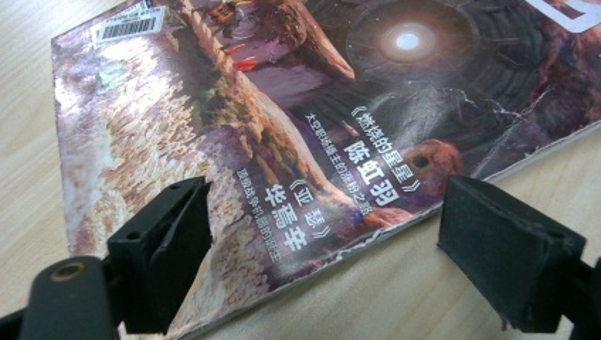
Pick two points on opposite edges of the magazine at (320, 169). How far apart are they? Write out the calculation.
Physical size ≈ 18.7 cm
Edges: (63, 169), (509, 169)
Size in the image = 509 - 63 = 446 px
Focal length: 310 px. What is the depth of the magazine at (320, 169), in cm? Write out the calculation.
Distance from the camera = focal length * physical size / size in the image = 310 * 18.7 / 446 = 13.0 cm
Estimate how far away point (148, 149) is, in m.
0.127
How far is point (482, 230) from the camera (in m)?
0.072
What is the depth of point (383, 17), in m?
0.136
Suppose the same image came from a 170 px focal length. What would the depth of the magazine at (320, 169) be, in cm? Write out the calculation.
Distance from the camera = focal length * physical size / size in the image = 170 * 18.7 / 446 = 7.1 cm
